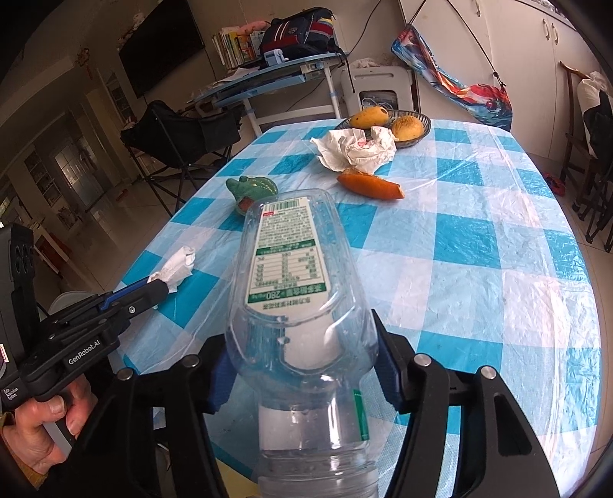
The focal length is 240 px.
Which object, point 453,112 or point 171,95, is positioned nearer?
point 453,112

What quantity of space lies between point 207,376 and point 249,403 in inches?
2.43

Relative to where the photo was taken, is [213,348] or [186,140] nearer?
[213,348]

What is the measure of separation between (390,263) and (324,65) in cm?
122.7

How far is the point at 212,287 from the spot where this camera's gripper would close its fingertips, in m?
0.10

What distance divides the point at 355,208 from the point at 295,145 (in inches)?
8.35

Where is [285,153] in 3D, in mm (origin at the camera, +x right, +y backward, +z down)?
(-32, -344, -164)

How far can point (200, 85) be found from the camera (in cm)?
139.8

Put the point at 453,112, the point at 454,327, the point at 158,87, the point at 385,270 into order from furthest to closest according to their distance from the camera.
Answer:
the point at 158,87 → the point at 453,112 → the point at 385,270 → the point at 454,327

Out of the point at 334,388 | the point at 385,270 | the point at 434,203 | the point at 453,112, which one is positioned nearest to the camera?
the point at 334,388

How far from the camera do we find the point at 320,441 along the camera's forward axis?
0.06 meters

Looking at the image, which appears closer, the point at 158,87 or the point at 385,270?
the point at 385,270

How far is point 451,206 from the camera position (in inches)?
7.00

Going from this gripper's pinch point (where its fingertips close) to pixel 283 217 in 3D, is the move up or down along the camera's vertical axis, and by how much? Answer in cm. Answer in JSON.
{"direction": "up", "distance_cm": 5.6}

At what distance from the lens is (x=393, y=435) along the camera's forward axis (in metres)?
0.09

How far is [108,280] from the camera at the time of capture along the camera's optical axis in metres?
1.16

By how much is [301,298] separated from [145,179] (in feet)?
4.55

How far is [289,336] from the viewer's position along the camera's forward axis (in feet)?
0.25

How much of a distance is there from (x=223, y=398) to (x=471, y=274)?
6.24 inches

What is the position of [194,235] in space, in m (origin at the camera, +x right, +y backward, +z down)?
(-0.133, -0.256, -0.026)

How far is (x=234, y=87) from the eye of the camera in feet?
3.18

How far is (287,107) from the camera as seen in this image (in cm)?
134.6

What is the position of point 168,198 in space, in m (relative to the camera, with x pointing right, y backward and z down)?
(-1.050, -1.540, -0.451)

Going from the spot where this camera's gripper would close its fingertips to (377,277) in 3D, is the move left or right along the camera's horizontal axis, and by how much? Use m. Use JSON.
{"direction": "right", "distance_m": 0.047}

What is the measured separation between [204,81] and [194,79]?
118mm

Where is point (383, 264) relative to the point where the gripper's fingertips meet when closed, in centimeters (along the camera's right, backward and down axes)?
(5.3, -3.1, -3.1)

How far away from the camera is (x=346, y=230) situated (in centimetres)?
19.4
